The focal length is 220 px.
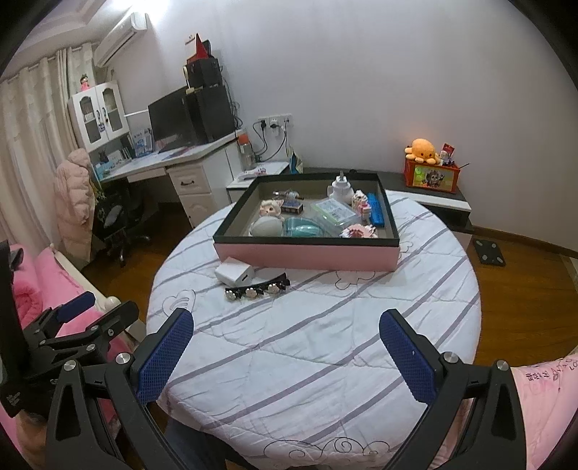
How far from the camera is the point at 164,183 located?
211.4cm

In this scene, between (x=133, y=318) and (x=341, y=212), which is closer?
(x=133, y=318)

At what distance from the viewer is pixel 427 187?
3.435 ft

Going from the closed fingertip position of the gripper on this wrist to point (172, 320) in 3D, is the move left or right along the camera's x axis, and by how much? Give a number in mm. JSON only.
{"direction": "left", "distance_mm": 53}

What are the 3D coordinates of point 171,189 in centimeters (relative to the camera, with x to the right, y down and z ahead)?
(-121.9, -63.5, 212.9)

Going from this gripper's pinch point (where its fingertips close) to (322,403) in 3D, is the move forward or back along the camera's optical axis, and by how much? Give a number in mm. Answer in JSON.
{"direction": "forward", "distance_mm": 52}

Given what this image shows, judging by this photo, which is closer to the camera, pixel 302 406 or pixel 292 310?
pixel 302 406

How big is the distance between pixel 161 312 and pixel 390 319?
326 mm

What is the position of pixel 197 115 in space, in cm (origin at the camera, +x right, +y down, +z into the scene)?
(-52.9, -81.1, 111.2)

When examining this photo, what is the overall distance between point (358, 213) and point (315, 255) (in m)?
0.117

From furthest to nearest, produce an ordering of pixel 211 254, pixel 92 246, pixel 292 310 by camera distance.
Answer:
pixel 92 246
pixel 211 254
pixel 292 310

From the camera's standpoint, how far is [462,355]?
176mm

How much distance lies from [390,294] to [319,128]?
1.301 metres

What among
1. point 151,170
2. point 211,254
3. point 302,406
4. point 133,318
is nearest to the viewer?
point 133,318

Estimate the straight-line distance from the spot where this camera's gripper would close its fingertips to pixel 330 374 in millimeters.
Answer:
132

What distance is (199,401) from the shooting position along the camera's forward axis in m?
0.195

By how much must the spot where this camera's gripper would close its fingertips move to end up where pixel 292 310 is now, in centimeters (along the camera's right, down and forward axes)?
(0.9, 4.3, 15.0)

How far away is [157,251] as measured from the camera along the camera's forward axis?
169.5cm

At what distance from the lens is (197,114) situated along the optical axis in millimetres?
1110

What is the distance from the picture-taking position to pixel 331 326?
0.252m

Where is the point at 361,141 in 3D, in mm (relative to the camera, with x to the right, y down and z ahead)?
(483, -667, 1229)

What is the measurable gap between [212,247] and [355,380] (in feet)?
1.090

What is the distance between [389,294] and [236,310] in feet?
0.676

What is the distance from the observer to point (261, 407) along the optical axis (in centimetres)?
18.6

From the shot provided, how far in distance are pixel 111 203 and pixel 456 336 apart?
2241mm

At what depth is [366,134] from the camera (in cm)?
119.0

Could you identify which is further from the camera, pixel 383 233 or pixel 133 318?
pixel 383 233
